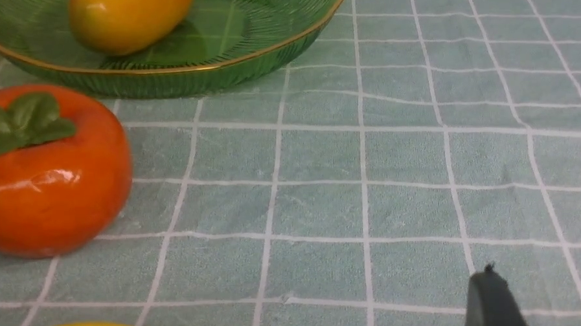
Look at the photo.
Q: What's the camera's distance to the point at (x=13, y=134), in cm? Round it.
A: 26 centimetres
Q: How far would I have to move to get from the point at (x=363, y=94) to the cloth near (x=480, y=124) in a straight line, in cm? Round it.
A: 8 centimetres
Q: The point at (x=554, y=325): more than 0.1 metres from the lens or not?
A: yes
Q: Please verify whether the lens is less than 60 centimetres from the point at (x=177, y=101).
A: yes
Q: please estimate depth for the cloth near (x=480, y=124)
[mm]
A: 354 millimetres
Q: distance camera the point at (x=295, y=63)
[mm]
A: 411 millimetres
